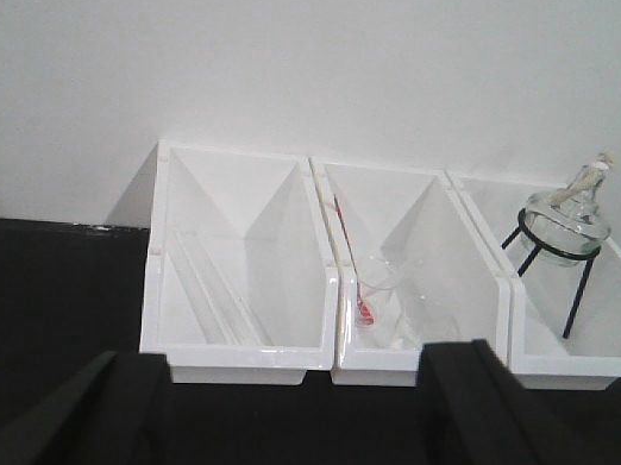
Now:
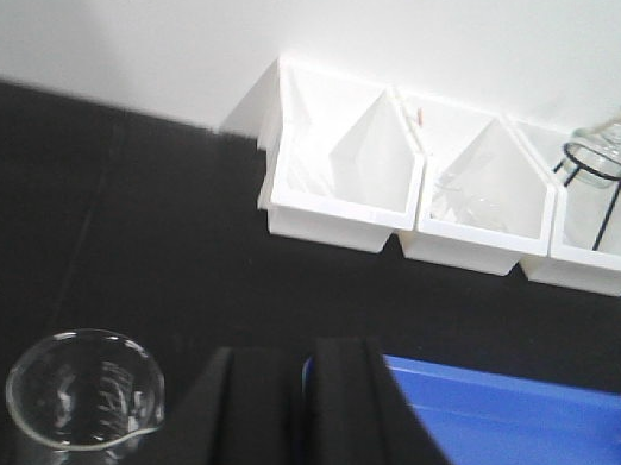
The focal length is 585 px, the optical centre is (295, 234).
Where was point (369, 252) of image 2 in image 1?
[288, 386]
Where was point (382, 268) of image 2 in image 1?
[305, 407]
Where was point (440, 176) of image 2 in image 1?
[381, 247]
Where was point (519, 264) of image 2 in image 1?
hidden
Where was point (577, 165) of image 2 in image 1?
[536, 244]
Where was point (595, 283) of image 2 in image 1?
[570, 381]
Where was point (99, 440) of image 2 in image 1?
out of view
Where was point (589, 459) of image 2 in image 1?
out of view
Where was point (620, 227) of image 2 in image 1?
[596, 303]
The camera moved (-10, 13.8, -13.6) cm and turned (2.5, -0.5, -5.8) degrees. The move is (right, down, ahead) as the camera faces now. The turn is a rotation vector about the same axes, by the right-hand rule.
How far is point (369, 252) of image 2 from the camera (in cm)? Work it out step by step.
Match in image 1: (288, 386)
Lens distortion: small
Without the rotation = (288, 386) rotated by (-2.5, 0.5, 5.8) degrees = (276, 412)
Shift in y = 412 - 252 = 160 px
Pixels from centre = 412 - 234 = 178 px
Depth = (focal length * move down - pixels from centre * move ahead) / shift = (585 * 13.8 - 178 * (-13.6)) / 160 = (8073 - (-2420.8)) / 160 = 10493.8 / 160 = 65.6 cm
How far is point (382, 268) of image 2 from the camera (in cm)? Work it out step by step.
Match in image 1: (305, 407)
Lens distortion: small
Without the rotation = (305, 407) rotated by (-2.5, 0.5, 5.8) degrees = (291, 435)
Shift in y = 435 - 268 = 167 px
Pixels from centre = 435 - 234 = 201 px
Depth = (focal length * move down - pixels from centre * move ahead) / shift = (585 * 13.8 - 201 * (-13.6)) / 167 = (8073 - (-2733.6)) / 167 = 10806.6 / 167 = 64.7 cm
